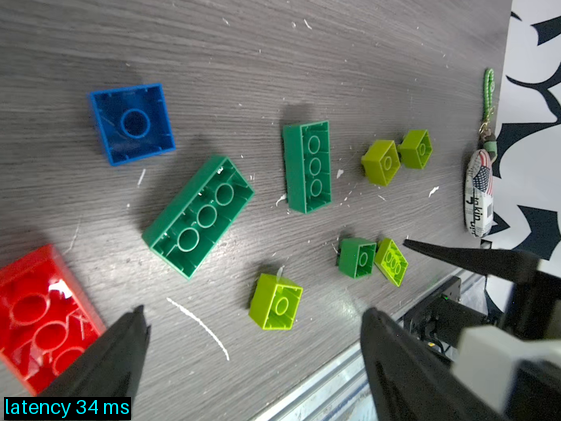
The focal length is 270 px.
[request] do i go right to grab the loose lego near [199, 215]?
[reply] no
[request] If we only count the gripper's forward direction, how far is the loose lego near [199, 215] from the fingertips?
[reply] 7.1 cm
